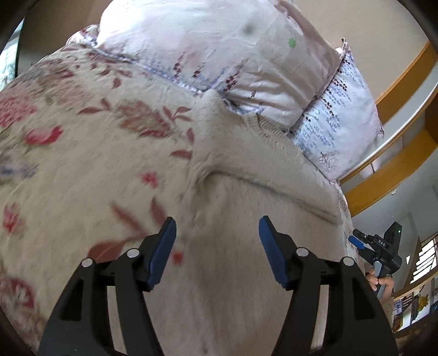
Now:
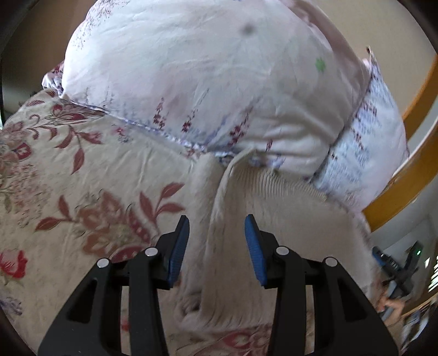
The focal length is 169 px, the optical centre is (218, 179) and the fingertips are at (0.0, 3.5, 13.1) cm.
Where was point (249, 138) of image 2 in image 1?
[239, 86]
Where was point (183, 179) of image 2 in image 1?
[191, 107]
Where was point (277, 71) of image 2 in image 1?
[260, 43]
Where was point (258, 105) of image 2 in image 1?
[246, 64]
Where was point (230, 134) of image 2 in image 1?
[226, 82]
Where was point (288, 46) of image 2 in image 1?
[269, 29]
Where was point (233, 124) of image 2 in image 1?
[228, 74]
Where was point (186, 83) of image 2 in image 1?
[201, 44]
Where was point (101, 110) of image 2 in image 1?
[129, 60]
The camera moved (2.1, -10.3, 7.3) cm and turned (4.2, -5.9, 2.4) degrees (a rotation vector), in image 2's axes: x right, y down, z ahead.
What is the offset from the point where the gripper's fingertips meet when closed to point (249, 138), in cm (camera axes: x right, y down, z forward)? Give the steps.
Match in image 1: (239, 86)
Lens distortion: too large to triangulate
Depth by eye ≈ 22.2 cm
Right of the camera ≈ 4.3 cm
Down from the camera ≈ -5.5 cm
Offset = (right, down, depth) − fingertips = (4.3, -5.5, 22.2) − (0.0, 3.5, 13.1) = (4.3, -9.0, 9.1) cm
Is that point where the fingertips would close? no
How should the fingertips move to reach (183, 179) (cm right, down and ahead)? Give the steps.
Match in image 1: (191, 107)
Lens distortion: too large to triangulate
Depth by eye ≈ 20.7 cm
Right of the camera = (x − centre x) × depth / focal length = (183 − 218) × 20.7 / 169 = -4.3 cm
Down from the camera = (y − centre y) × depth / focal length = (179 − 179) × 20.7 / 169 = 0.0 cm
Offset = (right, down, depth) − fingertips = (-4.3, 0.0, 20.7) − (0.0, 3.5, 13.1) = (-4.3, -3.5, 7.6) cm
Is that point where the fingertips would close? no
